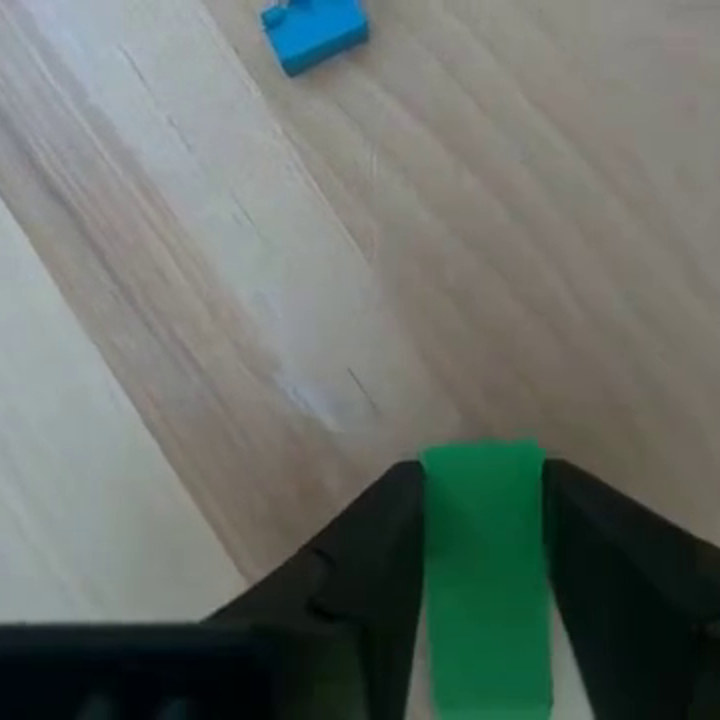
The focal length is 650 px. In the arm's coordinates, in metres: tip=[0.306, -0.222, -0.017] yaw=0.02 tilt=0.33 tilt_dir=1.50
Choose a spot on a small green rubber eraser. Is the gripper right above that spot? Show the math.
Small green rubber eraser: pixel (483, 581)
Where the gripper would land: (475, 479)
Gap right in the picture ≈ 0.000 m
Gap up in the picture ≈ -0.011 m
Picture right, in the arm's axes = (cos(yaw), sin(yaw)) = (cos(0.02), sin(0.02)) = (1.000, 0.020)
Picture up, in the arm's axes = (-sin(yaw), cos(yaw)) = (-0.020, 1.000)
Move = gap right × picture right + gap up × picture up = 0.000 × (1.000, 0.020) + (-0.011) × (-0.020, 1.000) = (0.000, -0.011) m
Target = tip + move = (0.306, -0.222) + (0.000, -0.011) = (0.306, -0.233) m
Length of the move = √(0.000² + (-0.011)²) = 0.011 m
Lined up (within 0.02 m)? 0.011 < 0.02, so yes
